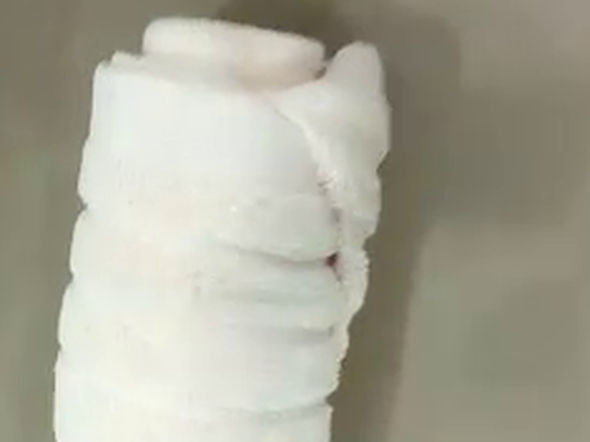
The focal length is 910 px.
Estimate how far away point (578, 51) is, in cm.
22.8
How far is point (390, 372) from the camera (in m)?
0.258
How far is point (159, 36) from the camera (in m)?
0.212
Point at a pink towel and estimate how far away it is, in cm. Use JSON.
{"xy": [204, 398], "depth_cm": 20.5}
